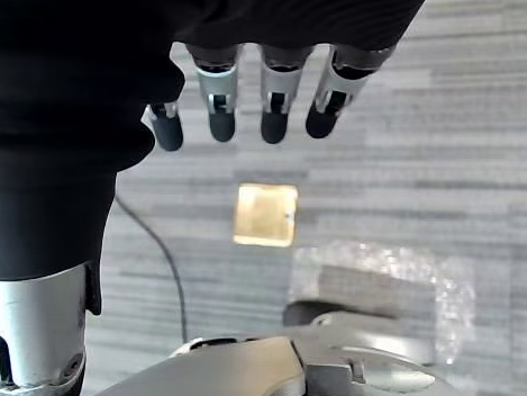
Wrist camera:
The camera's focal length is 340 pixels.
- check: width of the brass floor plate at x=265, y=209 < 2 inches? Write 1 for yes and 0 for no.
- 0
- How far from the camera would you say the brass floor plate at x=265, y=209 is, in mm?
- Around 618 millimetres.
